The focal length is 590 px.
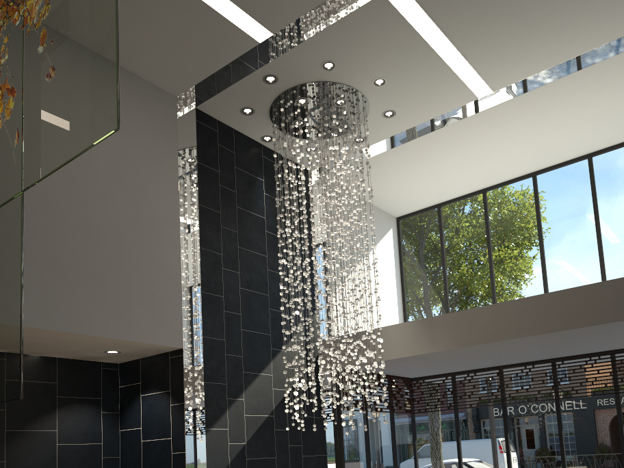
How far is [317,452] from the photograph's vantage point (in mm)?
8097

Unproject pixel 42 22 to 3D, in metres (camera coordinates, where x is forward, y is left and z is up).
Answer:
(1.79, 0.72, 0.55)

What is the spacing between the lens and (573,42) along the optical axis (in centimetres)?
735

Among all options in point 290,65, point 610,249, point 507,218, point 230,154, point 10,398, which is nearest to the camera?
point 10,398

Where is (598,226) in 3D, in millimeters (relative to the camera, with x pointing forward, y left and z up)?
(9336, -4414, 114)

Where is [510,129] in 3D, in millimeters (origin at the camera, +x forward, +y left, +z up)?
(9004, -2829, 1436)

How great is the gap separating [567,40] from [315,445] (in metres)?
5.88

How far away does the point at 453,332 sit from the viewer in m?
7.85

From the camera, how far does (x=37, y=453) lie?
20.8 ft

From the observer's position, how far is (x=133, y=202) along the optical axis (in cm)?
689

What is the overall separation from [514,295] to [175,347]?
5.87m

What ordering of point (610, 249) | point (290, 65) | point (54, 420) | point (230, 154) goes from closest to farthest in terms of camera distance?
point (54, 420) < point (290, 65) < point (230, 154) < point (610, 249)

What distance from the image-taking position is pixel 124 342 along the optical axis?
6.32 m

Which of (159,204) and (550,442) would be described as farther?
(550,442)

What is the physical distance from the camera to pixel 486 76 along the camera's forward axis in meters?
7.85

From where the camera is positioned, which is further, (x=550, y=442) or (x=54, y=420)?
(x=550, y=442)

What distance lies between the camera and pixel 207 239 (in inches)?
300

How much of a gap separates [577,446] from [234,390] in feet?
17.7

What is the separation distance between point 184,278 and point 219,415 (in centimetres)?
170

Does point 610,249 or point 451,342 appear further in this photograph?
point 610,249

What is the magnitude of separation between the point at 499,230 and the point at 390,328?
3.12 m

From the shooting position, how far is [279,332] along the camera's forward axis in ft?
26.9

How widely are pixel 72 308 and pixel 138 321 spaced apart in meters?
0.75
